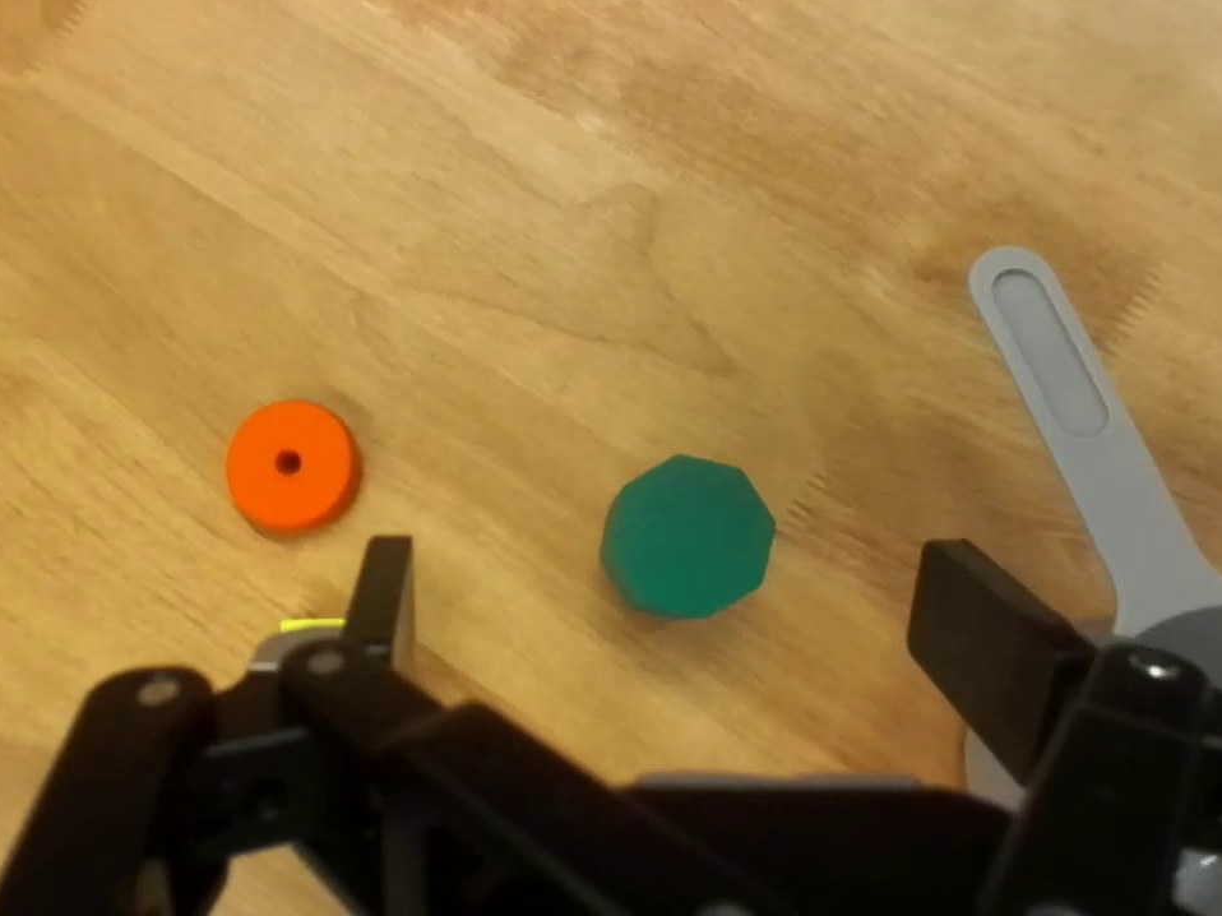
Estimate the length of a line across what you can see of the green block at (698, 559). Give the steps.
Physical size ~ 3.7 cm
Opposite edges: (645, 472), (728, 607)
Apparent size = sqrt((728 - 645)**2 + (607 - 472)**2) = 158 px
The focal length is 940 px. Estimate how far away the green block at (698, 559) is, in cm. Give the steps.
Depth = focal length * physical size / apparent size = 940 * 3.7 / 158 = 22.0 cm
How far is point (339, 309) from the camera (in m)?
0.277
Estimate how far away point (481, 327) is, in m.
0.274
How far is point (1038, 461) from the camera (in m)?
0.258
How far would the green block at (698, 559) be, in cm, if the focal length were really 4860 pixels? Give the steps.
Depth = focal length * physical size / apparent size = 4860 * 3.7 / 158 = 113.8 cm
